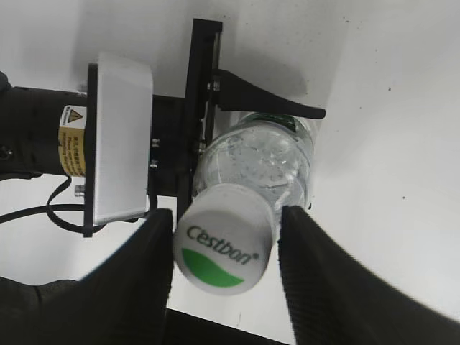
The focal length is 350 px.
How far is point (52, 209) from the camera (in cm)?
28.5
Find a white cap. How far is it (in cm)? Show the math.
Position in the image: (224, 237)
Edges: (207, 291), (240, 186)
Span in pixels = sqrt((240 - 207)^2 + (291 - 186)^2) = 110 px
Actual span: about 3.4 cm
Depth = focal length * actual span / span in pixels = 350 * 3.4 / 110 = 10.8 cm
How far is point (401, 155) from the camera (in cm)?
25.9
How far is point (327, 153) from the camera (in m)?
0.271
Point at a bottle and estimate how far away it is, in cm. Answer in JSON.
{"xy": [253, 172], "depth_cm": 14.7}
